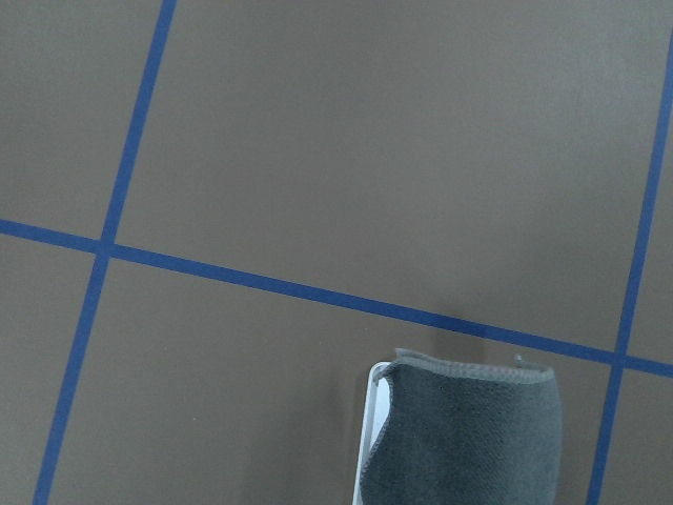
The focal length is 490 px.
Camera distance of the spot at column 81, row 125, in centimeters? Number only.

36.1

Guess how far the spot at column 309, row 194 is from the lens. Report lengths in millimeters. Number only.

374

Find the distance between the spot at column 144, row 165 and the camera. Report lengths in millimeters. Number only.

364

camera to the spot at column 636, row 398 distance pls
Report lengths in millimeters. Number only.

390

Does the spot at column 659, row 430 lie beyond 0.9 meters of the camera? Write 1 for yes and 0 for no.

0

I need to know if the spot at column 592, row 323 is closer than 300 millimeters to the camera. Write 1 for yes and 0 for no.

0

